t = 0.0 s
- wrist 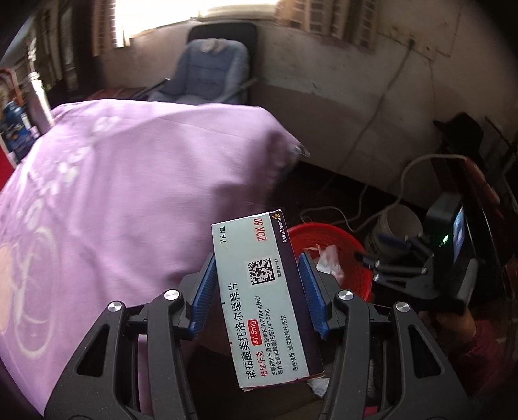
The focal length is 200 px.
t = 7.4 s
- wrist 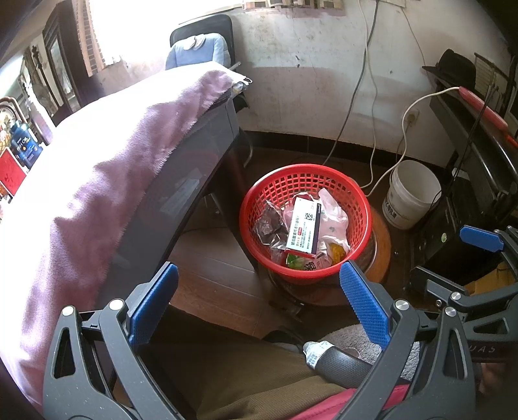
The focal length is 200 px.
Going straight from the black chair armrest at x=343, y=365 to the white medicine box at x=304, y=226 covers 206 millimetres.
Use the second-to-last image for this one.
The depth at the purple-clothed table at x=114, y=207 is 151 millimetres.
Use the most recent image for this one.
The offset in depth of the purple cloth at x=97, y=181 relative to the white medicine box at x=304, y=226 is -184 millimetres.
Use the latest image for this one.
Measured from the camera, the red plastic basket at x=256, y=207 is 343 millimetres away.
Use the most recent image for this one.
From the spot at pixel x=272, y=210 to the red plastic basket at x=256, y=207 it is 33 millimetres.
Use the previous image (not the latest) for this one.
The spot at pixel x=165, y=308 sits 65 millimetres from the camera.
